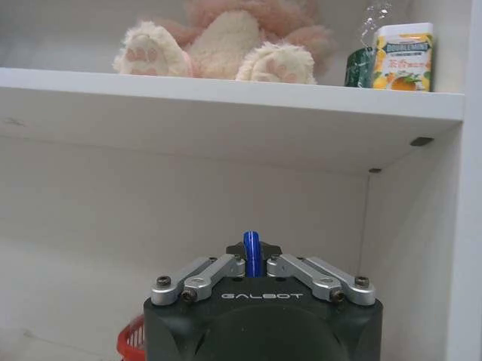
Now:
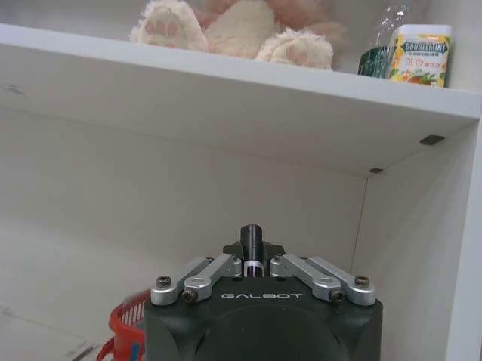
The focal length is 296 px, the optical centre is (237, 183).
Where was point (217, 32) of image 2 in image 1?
[202, 47]
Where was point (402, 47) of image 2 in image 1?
[383, 49]
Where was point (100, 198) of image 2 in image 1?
[106, 217]
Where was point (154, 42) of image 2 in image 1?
[136, 69]
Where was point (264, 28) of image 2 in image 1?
[248, 38]
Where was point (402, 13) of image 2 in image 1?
[385, 11]
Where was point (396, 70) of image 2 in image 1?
[379, 73]
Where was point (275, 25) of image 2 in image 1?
[260, 33]
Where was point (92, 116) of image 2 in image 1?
[91, 139]
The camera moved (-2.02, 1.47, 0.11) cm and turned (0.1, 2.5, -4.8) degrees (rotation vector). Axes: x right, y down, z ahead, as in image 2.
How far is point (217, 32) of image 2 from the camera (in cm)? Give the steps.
Match in image 1: (202, 47)
Lens distortion: small
With the camera's turn undone = (202, 47) rotated by (-0.1, -2.5, 4.8) degrees = (200, 44)
Parallax in x = 200 − 217 = -17 px
Pixels from centre = 200 − 237 = -37 px
Depth = (focal length × move right − pixels from centre × move ahead) ÷ parallax = (296 × (-2.02) − (-37) × 0.11) ÷ (-17) = (-597.92 − (-4.07)) ÷ (-17) = -593.85 ÷ (-17) = 34.9 cm
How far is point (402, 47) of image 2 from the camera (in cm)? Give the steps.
Match in image 1: (383, 49)
Lens distortion: small
With the camera's turn undone = (383, 49) rotated by (-0.1, -2.5, 4.8) degrees = (378, 64)
Parallax in x = 378 − 402 = -24 px
Pixels from centre = 378 − 237 = 141 px
Depth = (focal length × move right − pixels from centre × move ahead) ÷ parallax = (296 × (-2.02) − 141 × 0.11) ÷ (-24) = (-597.92 − 15.51) ÷ (-24) = -613.43 ÷ (-24) = 25.6 cm
